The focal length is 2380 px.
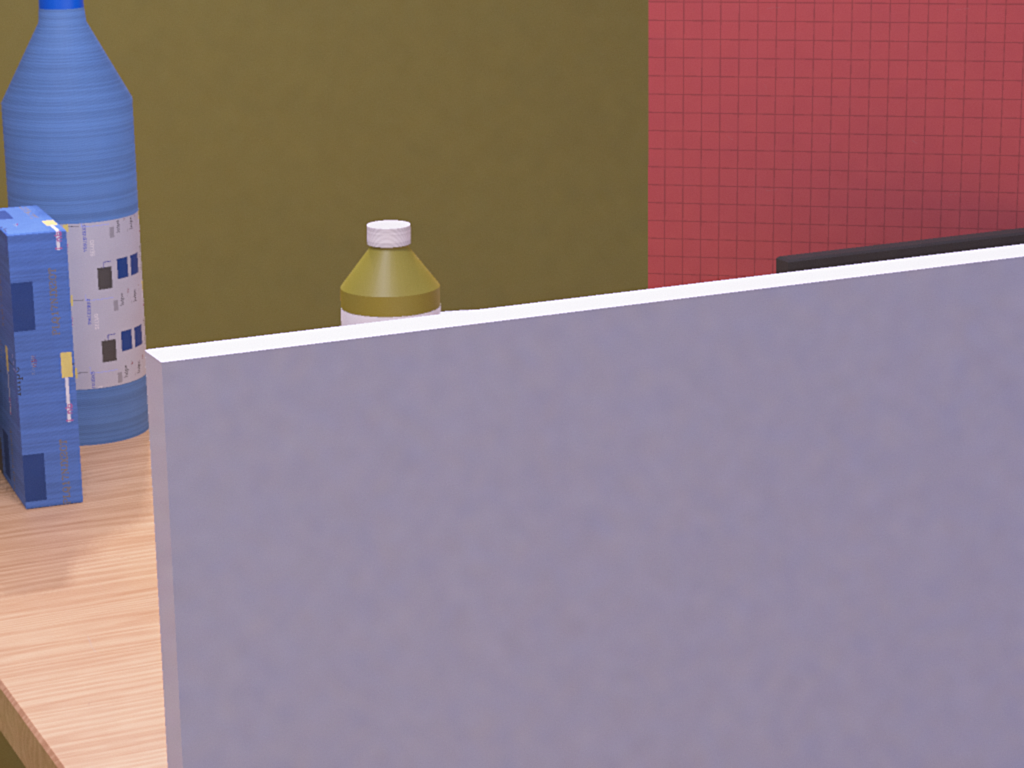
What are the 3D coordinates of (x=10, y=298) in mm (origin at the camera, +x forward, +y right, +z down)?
(1466, -309, -53)

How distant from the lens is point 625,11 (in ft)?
7.465

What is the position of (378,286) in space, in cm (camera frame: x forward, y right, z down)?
(162.5, -9.1, -6.7)

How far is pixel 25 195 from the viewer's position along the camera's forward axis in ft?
5.245

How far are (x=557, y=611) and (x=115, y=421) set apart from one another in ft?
2.494

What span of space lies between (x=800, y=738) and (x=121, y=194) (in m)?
0.769

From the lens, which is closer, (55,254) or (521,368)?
(521,368)

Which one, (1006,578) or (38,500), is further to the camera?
(38,500)

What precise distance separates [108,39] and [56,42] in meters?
0.484

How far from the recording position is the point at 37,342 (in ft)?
4.838

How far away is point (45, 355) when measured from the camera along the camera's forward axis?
1.479m

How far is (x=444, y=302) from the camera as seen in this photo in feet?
7.421

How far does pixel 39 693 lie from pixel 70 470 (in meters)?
0.318

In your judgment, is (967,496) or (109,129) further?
(109,129)

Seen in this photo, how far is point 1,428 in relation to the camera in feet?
5.100

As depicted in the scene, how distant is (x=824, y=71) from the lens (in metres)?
4.223

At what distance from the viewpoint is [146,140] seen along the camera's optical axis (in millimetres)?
2099
